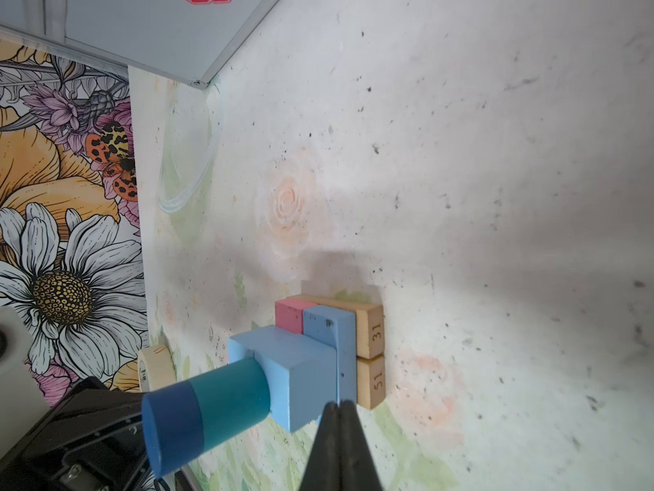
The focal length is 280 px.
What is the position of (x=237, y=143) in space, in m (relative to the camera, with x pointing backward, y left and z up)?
(-0.268, 0.084, 0.089)

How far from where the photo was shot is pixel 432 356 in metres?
0.132

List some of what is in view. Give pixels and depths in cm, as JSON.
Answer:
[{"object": "beige tape roll", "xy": [156, 367], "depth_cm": 46.7}]

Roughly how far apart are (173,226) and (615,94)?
47.4 centimetres

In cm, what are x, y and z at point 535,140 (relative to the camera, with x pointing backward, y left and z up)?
(-10.0, -7.7, 3.6)

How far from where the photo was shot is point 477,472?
0.117 metres

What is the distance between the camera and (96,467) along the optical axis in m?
0.162

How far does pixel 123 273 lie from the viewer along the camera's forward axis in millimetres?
617

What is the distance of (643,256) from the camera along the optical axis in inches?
3.16

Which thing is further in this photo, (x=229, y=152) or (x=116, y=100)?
(x=116, y=100)

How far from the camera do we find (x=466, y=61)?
0.117 m

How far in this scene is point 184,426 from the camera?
0.356 ft

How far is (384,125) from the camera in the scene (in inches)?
5.81

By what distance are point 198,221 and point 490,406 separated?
0.344m

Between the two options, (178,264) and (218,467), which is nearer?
(218,467)

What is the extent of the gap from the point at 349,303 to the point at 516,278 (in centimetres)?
8.5

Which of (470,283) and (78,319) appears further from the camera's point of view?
(78,319)

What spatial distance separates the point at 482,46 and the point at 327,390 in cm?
15.7
